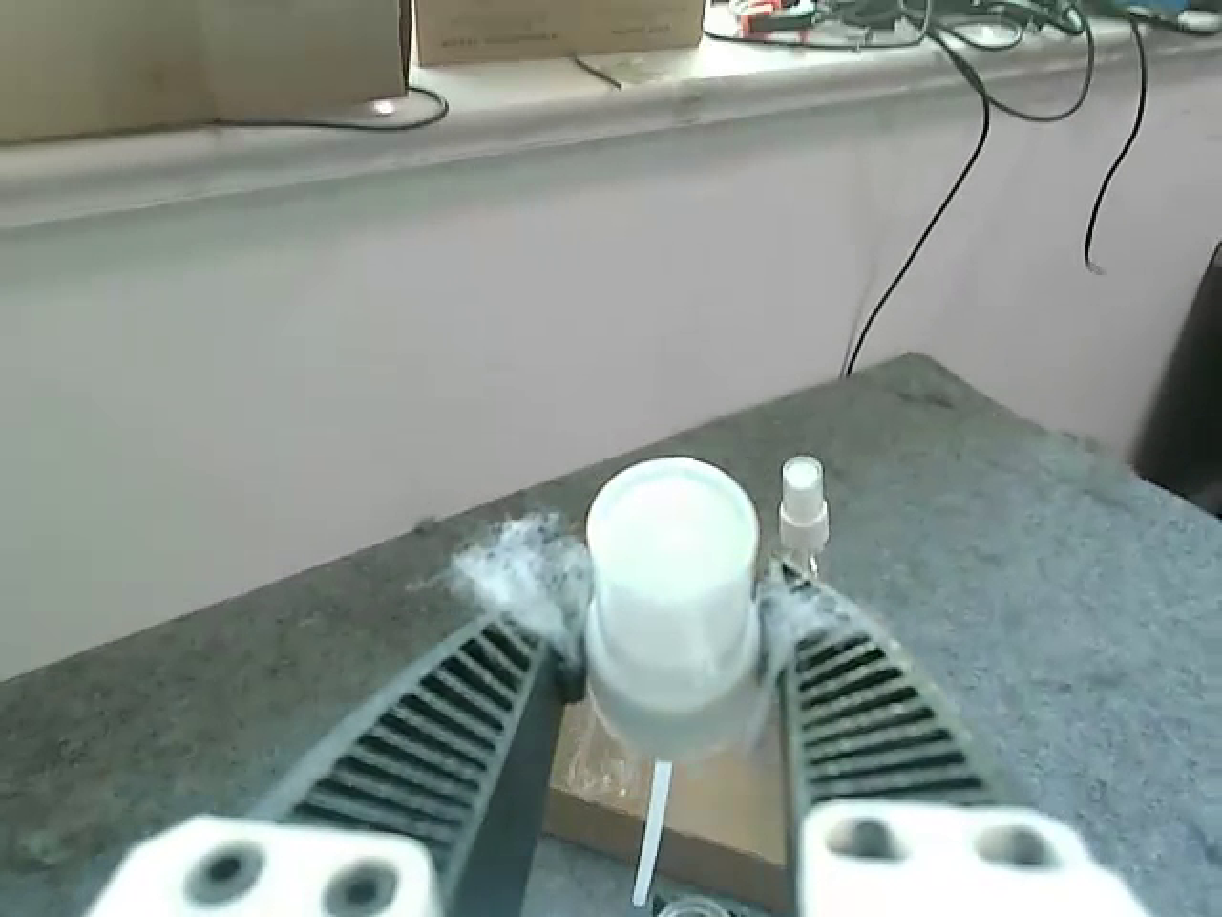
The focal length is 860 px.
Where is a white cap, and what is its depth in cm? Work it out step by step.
Position in the image: (804, 507)
Edges: (803, 455), (803, 553)
Apparent size = 553 - 455 = 98 px
Actual size: about 4.8 cm
Distance = focal length * actual size / apparent size = 860 * 4.8 / 98 = 42.1 cm
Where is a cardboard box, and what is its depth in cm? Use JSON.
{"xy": [100, 65], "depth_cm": 32.1}
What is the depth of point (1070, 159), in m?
0.78
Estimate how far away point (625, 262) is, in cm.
55.5
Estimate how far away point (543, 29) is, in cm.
47.7
